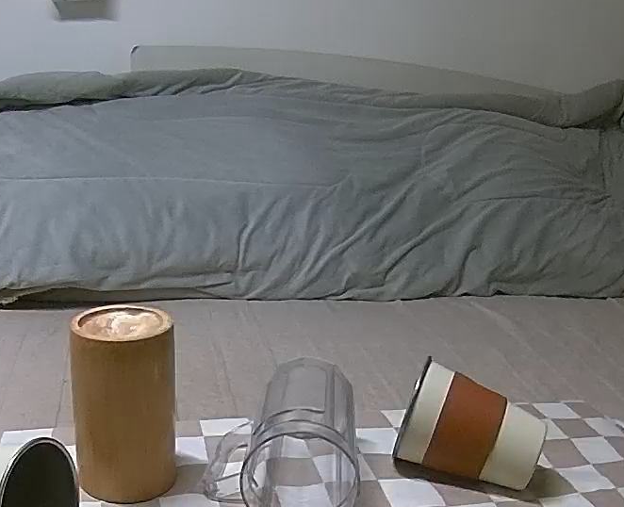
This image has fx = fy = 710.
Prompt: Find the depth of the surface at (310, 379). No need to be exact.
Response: About 491 mm.

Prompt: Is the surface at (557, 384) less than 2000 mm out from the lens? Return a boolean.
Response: True

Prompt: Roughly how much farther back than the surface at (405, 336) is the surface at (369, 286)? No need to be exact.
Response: About 161 mm.

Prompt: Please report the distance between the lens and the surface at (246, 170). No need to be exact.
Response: About 1204 mm.

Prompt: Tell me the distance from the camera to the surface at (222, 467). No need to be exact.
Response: About 493 mm.

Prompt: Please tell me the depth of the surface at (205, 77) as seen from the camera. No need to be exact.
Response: About 1397 mm.

